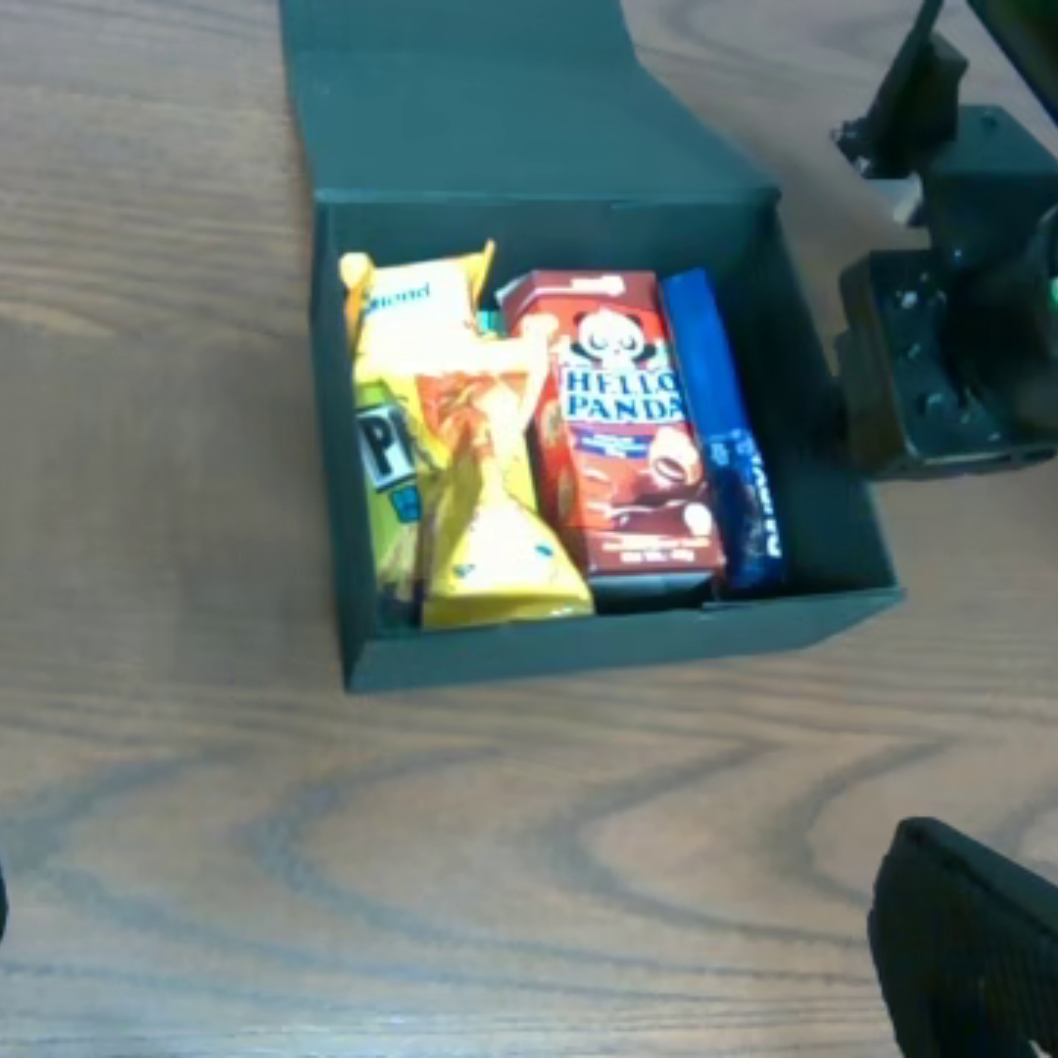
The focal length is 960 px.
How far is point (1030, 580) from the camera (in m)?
0.451
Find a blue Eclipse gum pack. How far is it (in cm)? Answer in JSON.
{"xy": [706, 365], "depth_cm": 40.9}
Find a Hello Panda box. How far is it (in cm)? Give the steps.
Position in the image: (615, 442)
Edge pixels: (535, 451), (687, 418)
Size in the image = √((687 - 535)² + (451 - 418)²) = 156 px
Real size ≈ 6.6 cm
Depth = focal length · real size / size in the image = 960 · 6.6 / 156 = 40.6 cm
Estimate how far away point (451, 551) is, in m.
0.352
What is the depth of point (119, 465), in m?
0.404
